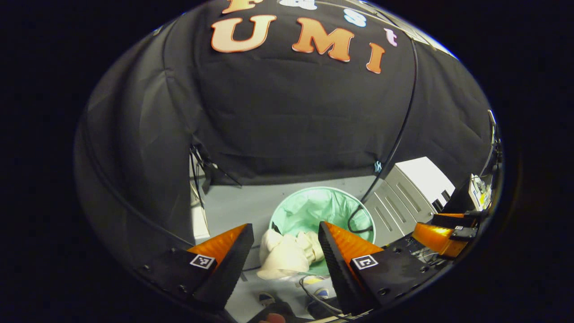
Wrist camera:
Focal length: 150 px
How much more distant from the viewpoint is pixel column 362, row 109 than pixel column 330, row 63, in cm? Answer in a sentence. The offset in depth of pixel column 362, row 109 relative to pixel column 330, row 63 is 22 cm.
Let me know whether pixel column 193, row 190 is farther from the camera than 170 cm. nope
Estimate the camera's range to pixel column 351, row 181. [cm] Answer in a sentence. The photo places pixel column 351, row 181 at a depth of 130 cm.
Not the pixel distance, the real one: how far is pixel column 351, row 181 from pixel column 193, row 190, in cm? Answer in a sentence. Pixel column 351, row 181 and pixel column 193, row 190 sit about 140 cm from each other.
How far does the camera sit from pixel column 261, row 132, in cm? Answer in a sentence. From where the picture was taken, pixel column 261, row 132 is about 87 cm away.
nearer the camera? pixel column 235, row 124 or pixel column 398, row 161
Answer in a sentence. Depth-wise, of pixel column 235, row 124 and pixel column 398, row 161, the nearer is pixel column 235, row 124.
